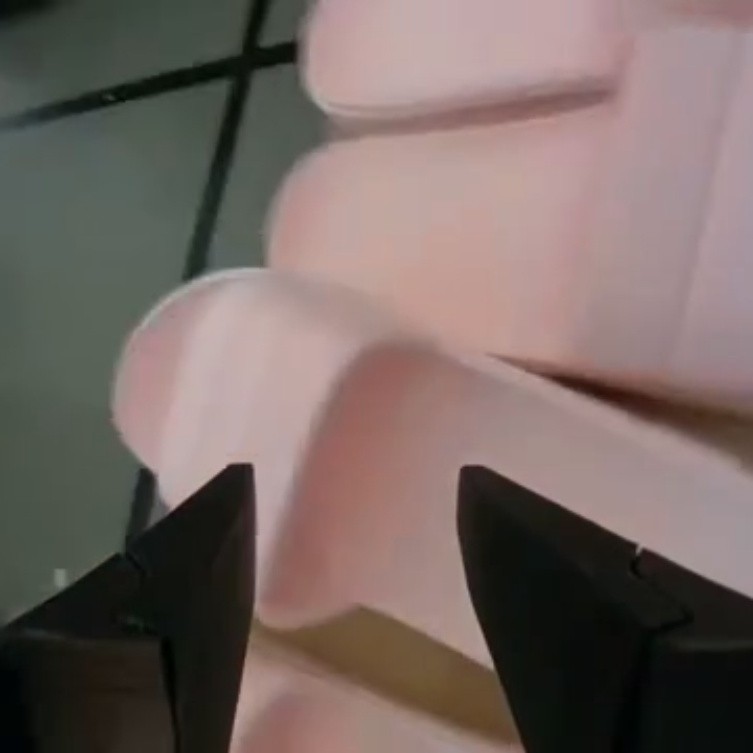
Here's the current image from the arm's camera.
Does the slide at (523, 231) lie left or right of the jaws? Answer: Right
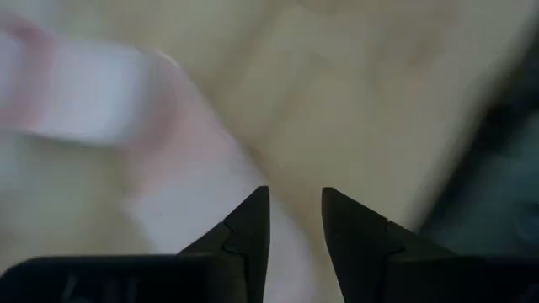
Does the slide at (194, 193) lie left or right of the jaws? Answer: Left
